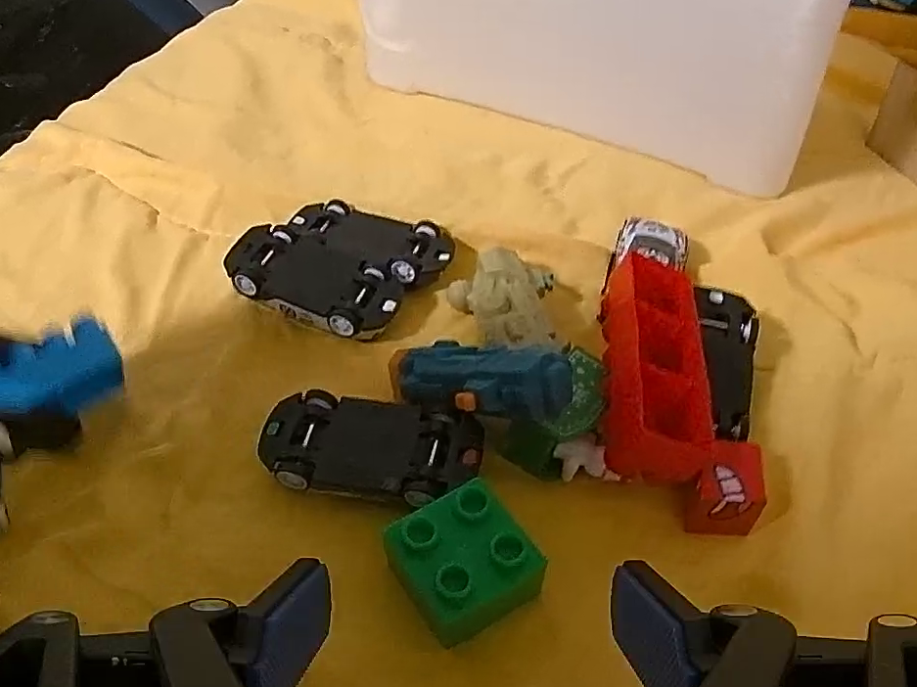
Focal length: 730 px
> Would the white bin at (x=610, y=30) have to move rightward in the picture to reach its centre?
no
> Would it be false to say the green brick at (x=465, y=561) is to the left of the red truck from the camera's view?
no
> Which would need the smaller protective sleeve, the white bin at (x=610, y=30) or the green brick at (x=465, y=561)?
the green brick
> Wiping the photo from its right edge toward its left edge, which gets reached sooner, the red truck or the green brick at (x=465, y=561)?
the red truck
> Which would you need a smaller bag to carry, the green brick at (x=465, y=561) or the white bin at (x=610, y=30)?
the green brick
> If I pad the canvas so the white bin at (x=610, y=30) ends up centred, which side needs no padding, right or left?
left
